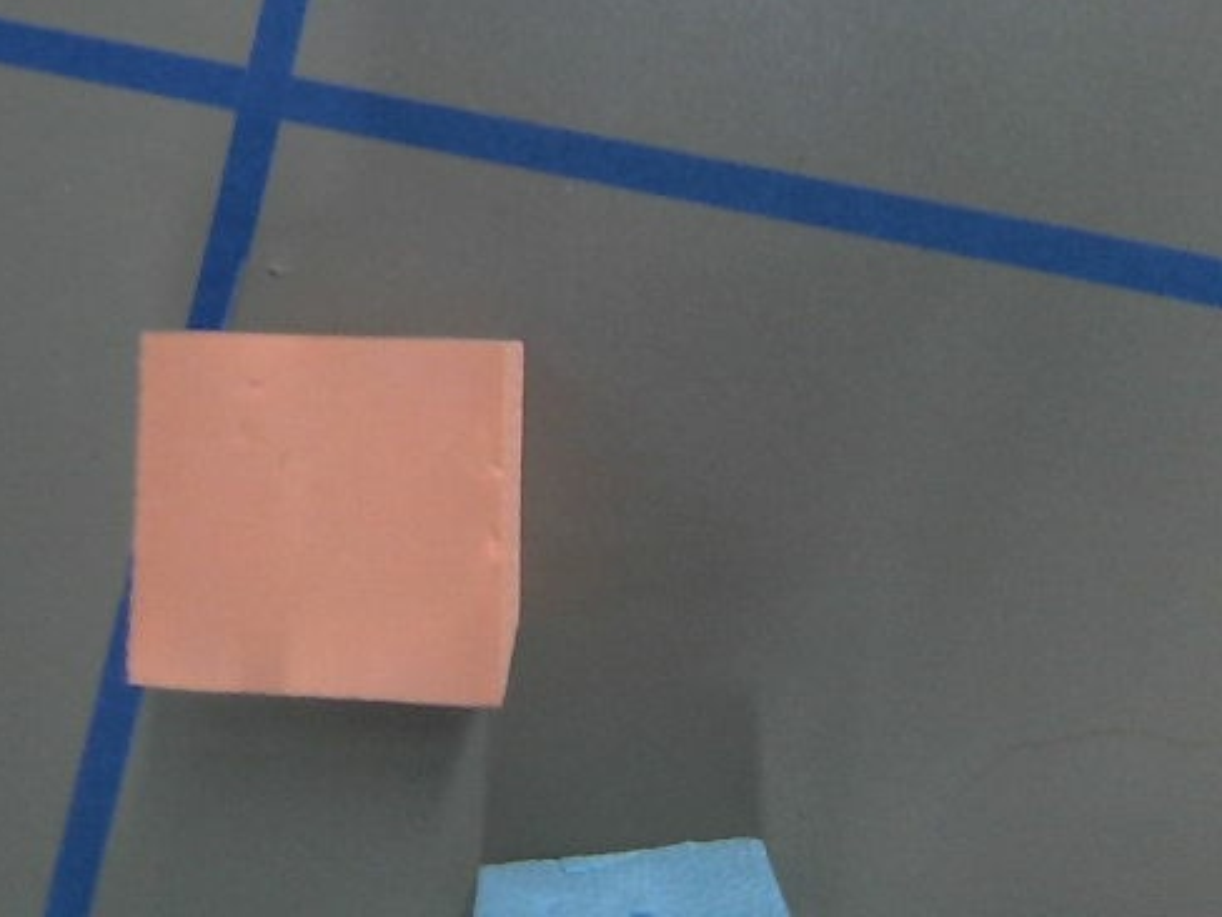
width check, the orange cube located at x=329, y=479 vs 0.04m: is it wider Yes
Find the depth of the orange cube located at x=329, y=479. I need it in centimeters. 19.3cm
